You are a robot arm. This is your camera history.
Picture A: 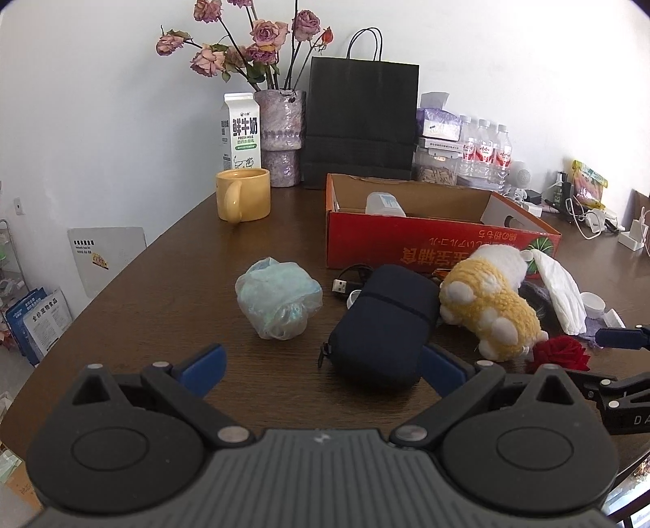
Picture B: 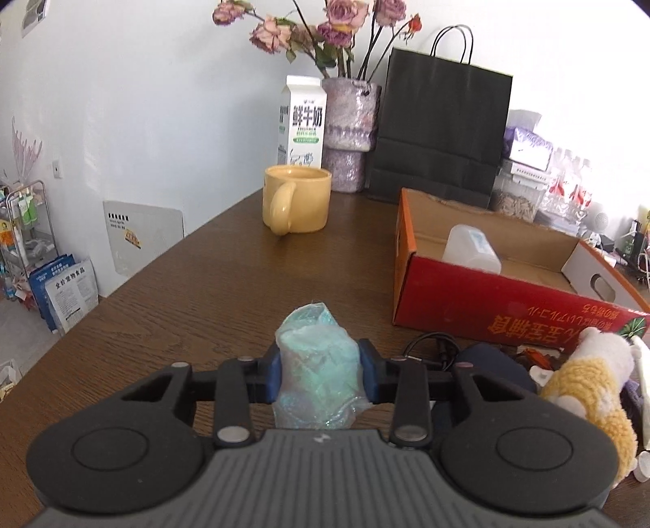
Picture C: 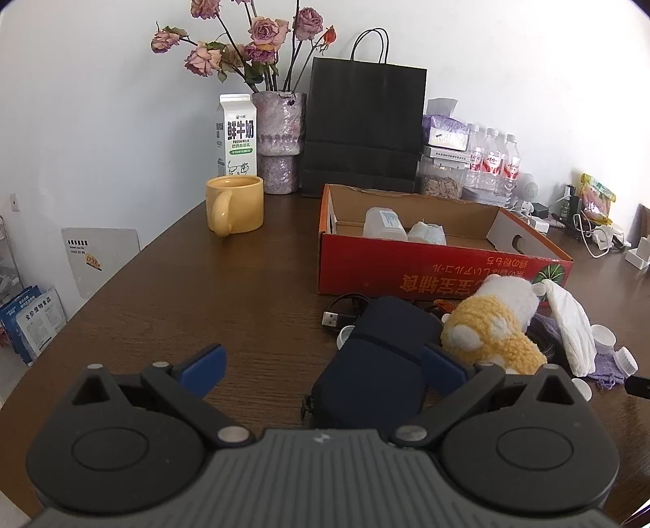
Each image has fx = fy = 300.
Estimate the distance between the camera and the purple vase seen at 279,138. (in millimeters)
Approx. 611 mm.
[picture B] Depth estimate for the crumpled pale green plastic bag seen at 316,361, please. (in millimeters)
Approx. 119 mm.
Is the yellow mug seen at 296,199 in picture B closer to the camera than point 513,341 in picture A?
No.
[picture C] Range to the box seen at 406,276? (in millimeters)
Approx. 308 mm.
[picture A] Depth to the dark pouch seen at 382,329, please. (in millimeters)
Approx. 217 mm.
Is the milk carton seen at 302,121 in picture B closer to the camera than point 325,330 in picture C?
No.
